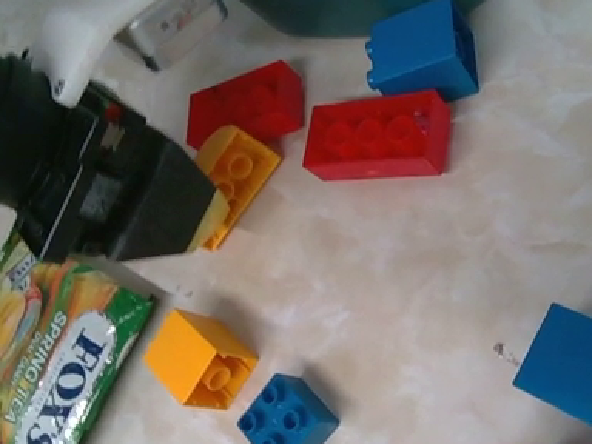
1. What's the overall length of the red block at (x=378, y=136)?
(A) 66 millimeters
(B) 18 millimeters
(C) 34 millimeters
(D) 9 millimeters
A
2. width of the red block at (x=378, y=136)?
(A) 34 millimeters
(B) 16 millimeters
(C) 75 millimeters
A
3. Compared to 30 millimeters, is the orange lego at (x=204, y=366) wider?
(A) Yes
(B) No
A
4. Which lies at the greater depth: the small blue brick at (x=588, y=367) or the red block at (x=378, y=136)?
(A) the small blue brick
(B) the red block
B
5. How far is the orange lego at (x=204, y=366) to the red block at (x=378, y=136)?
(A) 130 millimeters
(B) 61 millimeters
A
